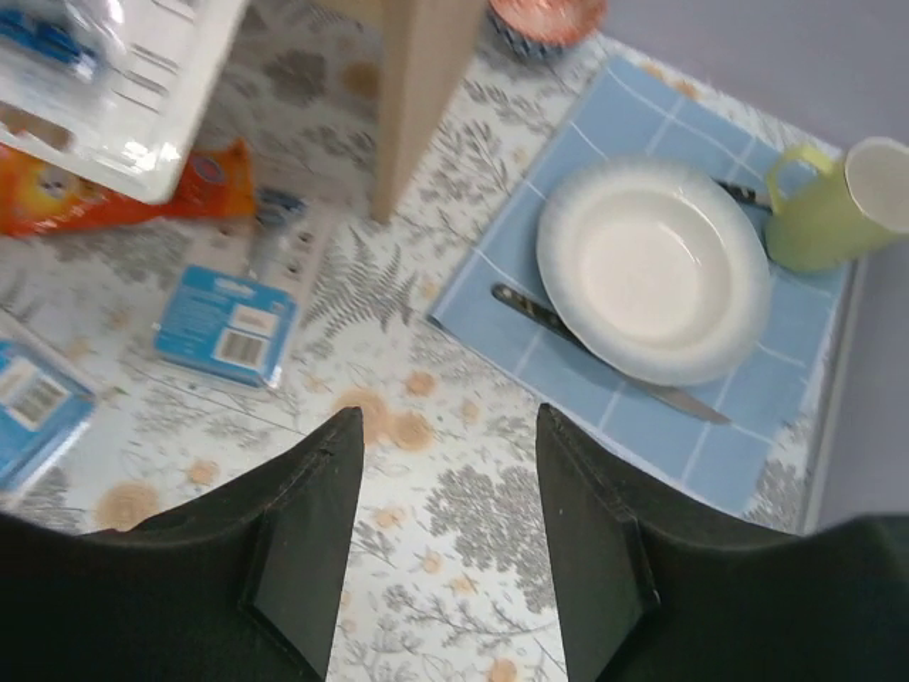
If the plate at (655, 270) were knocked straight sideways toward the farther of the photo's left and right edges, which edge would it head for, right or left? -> left
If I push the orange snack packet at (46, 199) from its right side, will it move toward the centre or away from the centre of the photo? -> away from the centre
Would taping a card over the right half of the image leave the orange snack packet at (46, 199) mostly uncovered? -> yes
